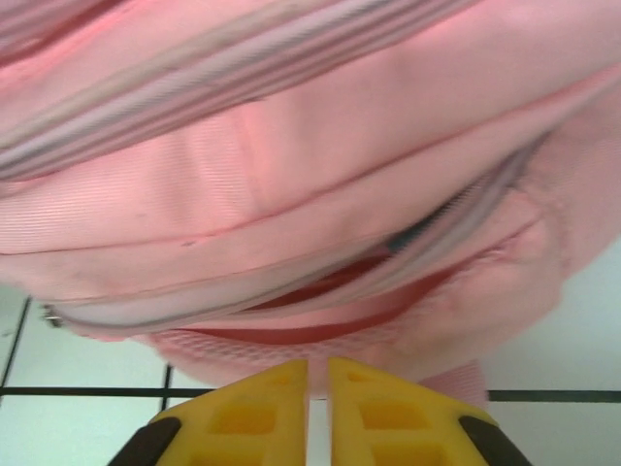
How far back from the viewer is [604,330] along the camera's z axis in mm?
140

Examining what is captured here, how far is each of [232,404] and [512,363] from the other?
0.12 meters

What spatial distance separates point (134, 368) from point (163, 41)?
6.20 inches

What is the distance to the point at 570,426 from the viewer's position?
0.13 metres

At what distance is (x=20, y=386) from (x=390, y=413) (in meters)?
0.21

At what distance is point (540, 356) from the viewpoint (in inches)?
5.59

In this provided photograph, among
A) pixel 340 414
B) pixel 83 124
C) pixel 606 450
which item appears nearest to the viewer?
pixel 340 414

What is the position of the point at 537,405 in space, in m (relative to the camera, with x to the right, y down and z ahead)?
(0.082, 0.061, 0.137)

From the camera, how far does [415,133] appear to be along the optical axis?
3.43 inches

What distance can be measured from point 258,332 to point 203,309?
2.3 cm

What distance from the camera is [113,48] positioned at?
85 mm

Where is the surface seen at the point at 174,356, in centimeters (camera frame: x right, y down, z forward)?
(-4.3, 3.8, 12.1)

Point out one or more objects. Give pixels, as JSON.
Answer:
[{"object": "fabric", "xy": [291, 175]}]

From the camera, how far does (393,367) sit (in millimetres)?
112

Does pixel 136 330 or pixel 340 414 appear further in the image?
pixel 136 330

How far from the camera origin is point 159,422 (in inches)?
2.49

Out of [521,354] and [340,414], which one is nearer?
[340,414]

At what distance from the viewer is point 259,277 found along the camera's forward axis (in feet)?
0.32
